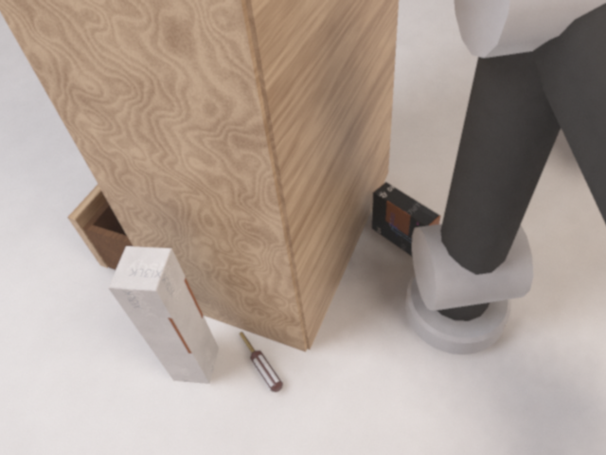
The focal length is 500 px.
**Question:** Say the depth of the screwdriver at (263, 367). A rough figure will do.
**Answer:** Somewhere near 55 centimeters.

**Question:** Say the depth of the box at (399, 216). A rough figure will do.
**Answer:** Somewhere near 61 centimeters.

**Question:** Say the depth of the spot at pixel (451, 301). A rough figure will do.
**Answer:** Somewhere near 48 centimeters.

